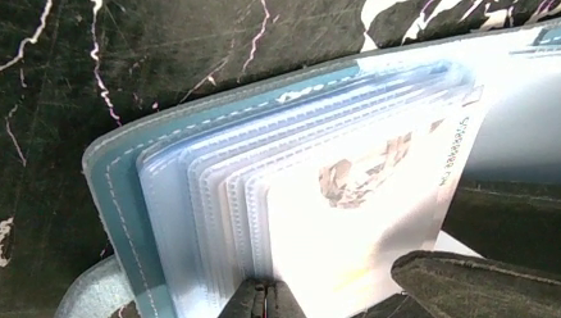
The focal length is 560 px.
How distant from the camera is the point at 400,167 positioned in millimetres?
130

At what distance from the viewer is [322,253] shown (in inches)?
5.54

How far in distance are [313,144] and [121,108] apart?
38 mm

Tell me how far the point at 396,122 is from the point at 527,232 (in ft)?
0.21

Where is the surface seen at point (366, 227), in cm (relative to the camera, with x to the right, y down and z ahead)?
(2.2, 1.8, 14.1)

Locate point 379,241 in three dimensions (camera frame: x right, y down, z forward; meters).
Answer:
(0.027, 0.022, 0.148)

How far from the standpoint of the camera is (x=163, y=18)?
94mm

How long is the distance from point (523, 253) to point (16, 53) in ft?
0.46

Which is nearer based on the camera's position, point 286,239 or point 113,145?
point 113,145

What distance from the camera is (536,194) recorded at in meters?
0.15

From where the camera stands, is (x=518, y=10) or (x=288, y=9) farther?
(x=518, y=10)

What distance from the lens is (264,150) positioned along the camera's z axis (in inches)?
4.36

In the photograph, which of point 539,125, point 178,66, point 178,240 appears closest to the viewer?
point 178,66

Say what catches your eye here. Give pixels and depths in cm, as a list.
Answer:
- credit card [354, 186]: 12.7 cm

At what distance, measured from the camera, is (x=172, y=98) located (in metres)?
0.11

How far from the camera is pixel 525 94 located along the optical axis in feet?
0.44

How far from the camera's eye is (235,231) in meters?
0.12

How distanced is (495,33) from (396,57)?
0.081ft
